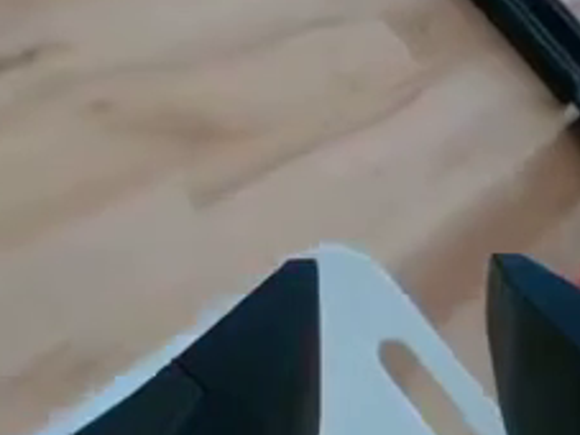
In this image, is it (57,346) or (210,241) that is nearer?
(57,346)

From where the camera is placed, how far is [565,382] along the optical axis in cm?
8.0

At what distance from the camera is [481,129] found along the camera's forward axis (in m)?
0.55

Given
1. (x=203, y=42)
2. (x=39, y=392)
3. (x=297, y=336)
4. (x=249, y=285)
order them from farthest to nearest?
(x=203, y=42) > (x=249, y=285) > (x=39, y=392) > (x=297, y=336)

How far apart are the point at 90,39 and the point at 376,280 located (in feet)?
0.61

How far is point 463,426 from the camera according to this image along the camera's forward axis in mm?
402

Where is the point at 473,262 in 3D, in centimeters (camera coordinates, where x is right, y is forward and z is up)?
(10.5, 47.0, -2.5)

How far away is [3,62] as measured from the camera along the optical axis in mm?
367

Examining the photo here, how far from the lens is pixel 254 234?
39.3cm

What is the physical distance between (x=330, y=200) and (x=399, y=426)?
0.12 m

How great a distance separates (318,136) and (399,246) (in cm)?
7.5

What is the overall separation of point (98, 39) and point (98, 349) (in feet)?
0.53

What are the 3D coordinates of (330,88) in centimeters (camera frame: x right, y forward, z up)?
(2.4, 48.3, 7.6)

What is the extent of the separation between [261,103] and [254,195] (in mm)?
64

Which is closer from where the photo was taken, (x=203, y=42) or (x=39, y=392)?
(x=39, y=392)

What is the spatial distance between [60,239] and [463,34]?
0.38 meters

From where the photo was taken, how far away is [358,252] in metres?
0.42

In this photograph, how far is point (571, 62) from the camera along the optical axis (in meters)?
0.62

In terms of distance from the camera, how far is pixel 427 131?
0.51 m

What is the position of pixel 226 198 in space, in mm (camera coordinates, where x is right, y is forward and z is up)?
(-30, 396, 10)

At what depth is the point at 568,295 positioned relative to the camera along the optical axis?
0.300 feet

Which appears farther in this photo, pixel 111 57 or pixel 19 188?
pixel 111 57

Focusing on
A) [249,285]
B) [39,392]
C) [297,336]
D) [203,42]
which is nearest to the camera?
[297,336]
